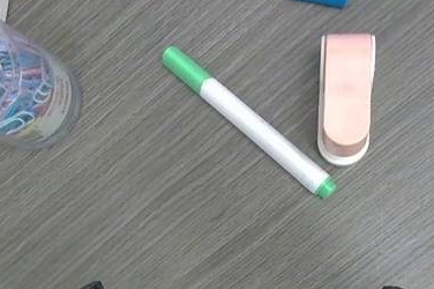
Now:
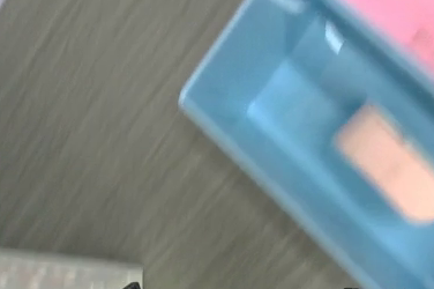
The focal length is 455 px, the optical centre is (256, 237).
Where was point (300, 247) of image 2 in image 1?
out of view
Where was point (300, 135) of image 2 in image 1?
out of view
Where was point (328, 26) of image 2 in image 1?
out of view
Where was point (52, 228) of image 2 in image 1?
out of view
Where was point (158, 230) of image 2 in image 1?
out of view
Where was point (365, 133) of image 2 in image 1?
out of view
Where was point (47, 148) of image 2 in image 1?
out of view
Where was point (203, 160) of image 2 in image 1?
out of view
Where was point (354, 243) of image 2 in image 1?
out of view
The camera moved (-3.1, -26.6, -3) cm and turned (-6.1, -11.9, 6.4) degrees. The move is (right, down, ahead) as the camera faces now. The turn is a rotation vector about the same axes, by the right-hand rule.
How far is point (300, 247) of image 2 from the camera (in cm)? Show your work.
Same point in image 1: out of view, so can't triangulate
Depth ≈ 26.5 cm
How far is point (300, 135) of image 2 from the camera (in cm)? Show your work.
Same point in image 1: out of view, so can't triangulate
Depth ≈ 25.5 cm
